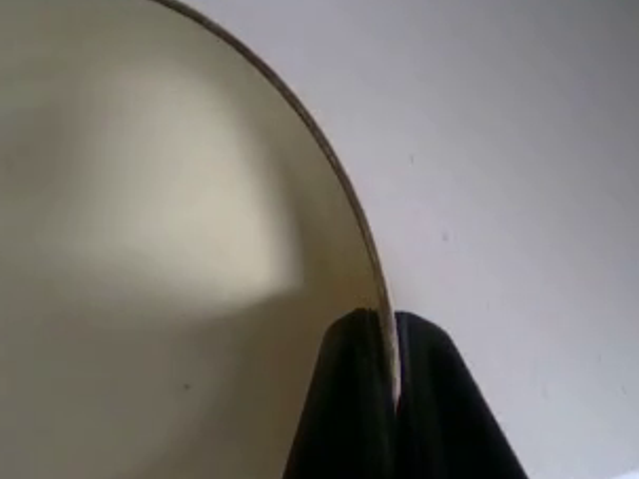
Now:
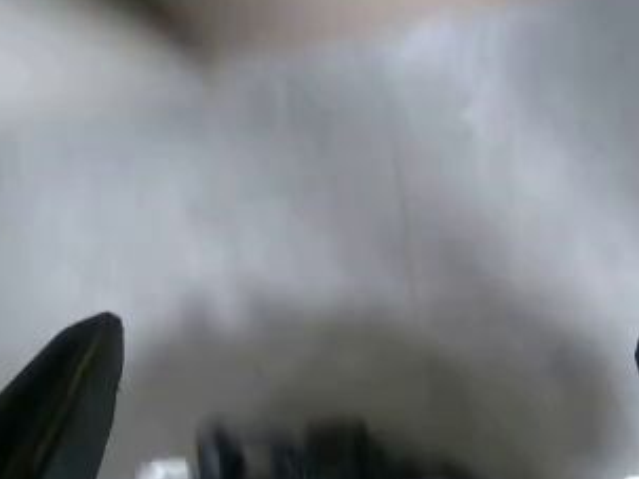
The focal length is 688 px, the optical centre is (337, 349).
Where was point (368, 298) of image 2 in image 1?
out of view
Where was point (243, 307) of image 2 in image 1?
out of view
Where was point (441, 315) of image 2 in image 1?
out of view
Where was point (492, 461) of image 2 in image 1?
out of view
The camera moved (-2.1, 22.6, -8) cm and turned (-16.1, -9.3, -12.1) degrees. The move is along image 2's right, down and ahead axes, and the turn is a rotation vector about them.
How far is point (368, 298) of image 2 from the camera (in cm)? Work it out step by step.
In image 1: out of view, so can't triangulate
Depth: about 72.5 cm
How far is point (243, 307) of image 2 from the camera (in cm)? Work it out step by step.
In image 1: out of view, so can't triangulate
Depth: about 75.3 cm
